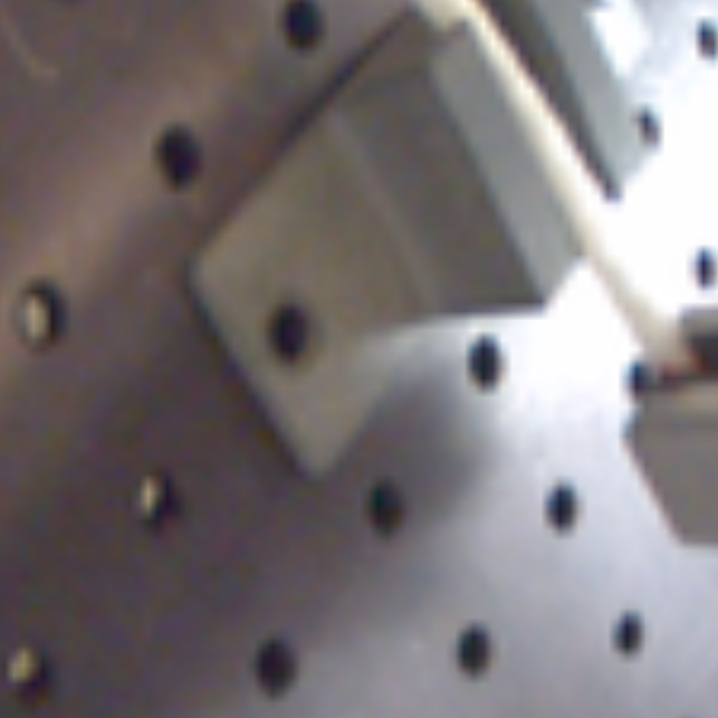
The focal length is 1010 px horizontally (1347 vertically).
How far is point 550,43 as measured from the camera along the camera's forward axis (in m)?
0.13

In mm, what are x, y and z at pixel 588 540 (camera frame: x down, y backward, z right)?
(24, -170, 40)

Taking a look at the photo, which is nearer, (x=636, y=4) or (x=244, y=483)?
(x=244, y=483)

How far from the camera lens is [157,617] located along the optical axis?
13.3cm

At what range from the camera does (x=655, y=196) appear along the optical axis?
178 mm

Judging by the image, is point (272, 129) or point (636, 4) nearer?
point (272, 129)

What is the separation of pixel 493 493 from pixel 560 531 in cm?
1.7

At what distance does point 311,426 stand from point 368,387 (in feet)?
0.03

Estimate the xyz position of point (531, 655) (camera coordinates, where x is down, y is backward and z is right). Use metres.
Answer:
(0.037, -0.163, 0.029)

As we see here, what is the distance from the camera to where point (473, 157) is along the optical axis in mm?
124

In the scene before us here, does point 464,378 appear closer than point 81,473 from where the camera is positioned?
No

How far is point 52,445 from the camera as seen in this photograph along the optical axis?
0.13 metres

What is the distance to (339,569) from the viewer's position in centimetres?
14.6

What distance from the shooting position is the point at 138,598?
0.13 m

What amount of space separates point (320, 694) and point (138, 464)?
3.8 cm

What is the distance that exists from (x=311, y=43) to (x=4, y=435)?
62 millimetres

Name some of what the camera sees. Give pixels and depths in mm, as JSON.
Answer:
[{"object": "grey bracket", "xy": [368, 205], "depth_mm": 145}]

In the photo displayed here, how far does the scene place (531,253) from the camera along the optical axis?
12.8 centimetres
